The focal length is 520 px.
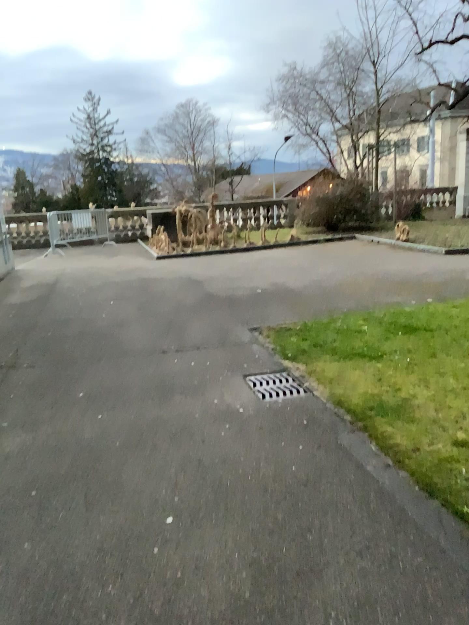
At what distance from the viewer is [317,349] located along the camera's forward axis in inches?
187

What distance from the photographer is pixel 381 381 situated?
388cm

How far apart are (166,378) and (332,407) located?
1.42m

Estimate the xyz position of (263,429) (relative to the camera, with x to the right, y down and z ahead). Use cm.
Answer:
(19, 78, 329)

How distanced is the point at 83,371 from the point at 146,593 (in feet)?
8.87

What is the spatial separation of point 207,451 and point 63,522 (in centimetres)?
90

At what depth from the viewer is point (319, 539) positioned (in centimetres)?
224

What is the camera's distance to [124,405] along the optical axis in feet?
12.3

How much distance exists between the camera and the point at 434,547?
2162 mm

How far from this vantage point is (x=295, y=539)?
225 centimetres

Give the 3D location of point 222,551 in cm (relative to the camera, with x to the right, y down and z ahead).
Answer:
(-5, 104, 219)

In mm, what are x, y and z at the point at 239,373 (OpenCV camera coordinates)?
(49, 563, 4309)

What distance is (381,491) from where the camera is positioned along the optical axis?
257cm

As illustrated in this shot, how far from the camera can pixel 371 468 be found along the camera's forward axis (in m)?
2.76

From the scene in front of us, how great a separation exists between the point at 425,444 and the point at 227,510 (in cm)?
121

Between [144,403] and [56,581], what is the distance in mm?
1753

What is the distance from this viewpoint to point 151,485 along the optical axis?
8.89ft

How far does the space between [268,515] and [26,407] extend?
7.02 ft
